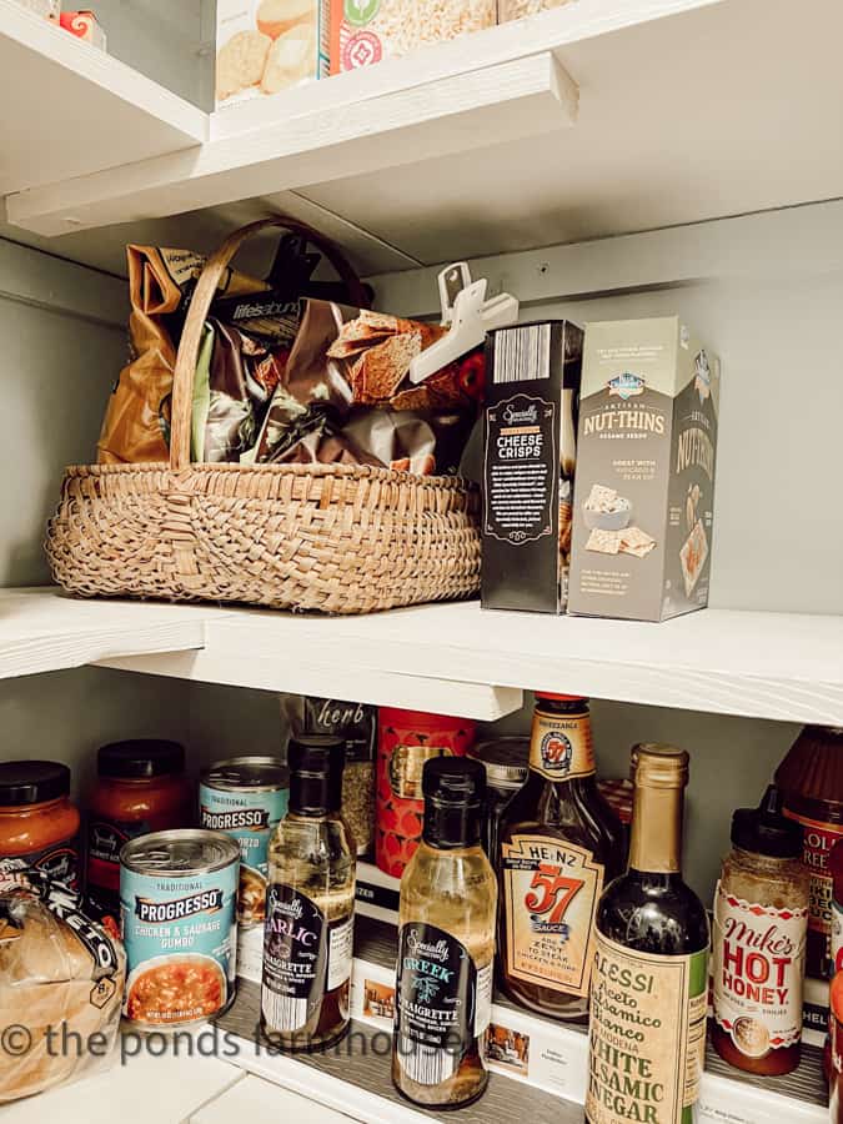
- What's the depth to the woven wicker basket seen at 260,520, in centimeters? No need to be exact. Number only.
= 78
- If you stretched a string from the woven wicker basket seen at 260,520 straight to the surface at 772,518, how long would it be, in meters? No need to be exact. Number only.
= 0.36
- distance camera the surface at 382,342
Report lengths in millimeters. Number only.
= 845
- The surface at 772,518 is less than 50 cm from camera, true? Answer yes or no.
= No.
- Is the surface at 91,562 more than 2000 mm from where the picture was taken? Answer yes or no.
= No.
